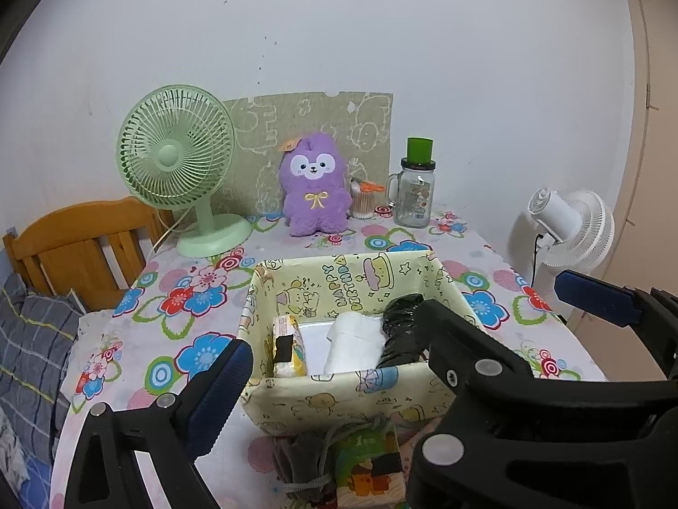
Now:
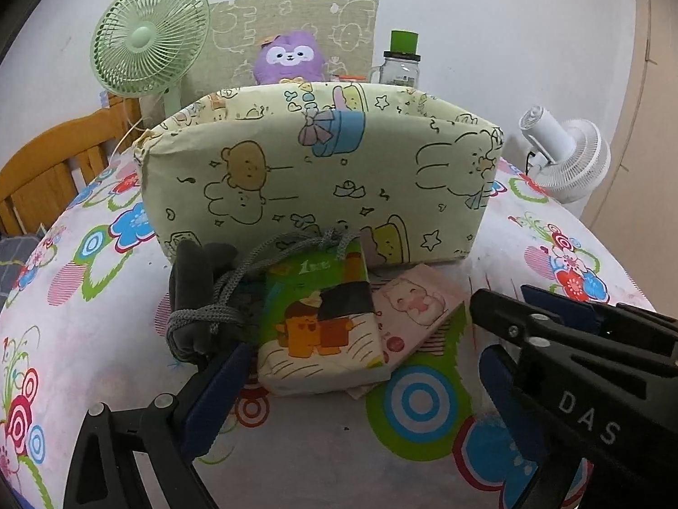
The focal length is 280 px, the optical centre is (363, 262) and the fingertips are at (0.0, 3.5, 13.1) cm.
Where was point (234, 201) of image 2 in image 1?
[312, 411]
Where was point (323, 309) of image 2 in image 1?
[374, 470]
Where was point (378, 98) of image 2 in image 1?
[401, 265]
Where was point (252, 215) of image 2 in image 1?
[323, 415]
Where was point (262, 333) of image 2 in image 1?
[338, 481]
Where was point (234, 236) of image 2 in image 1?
[310, 424]
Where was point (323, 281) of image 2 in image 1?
[372, 451]
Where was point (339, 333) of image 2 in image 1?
[383, 484]
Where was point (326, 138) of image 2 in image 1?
[373, 385]
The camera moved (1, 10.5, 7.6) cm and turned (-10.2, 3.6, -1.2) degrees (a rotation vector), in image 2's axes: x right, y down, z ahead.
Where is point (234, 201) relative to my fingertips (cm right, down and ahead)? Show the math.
In image 1: (312, 411)
Lens distortion: too large to triangulate
Depth by eye ≈ 12.2 cm
Right of the camera ≈ -6.2 cm
Down from the camera ≈ -3.0 cm
Offset = (right, down, depth) - fingertips = (-6.2, -3.0, 12.2) - (0.0, 3.5, 13.1) = (-6.2, -6.5, -0.9) cm
Between the fingers? no
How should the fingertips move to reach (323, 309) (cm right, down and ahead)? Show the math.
In image 1: (374, 470)
Lens distortion: too large to triangulate
Depth by eye ≈ 11.9 cm
Right of the camera = (x - centre x) * depth / focal length = (323 - 363) * 11.9 / 280 = -1.7 cm
Down from the camera = (y - centre y) * depth / focal length = (309 - 262) * 11.9 / 280 = 2.0 cm
Offset = (right, down, depth) - fingertips = (-1.7, 2.0, 11.9) - (0.0, 3.5, 13.1) = (-1.7, -1.5, -1.2) cm
Between the fingers? maybe
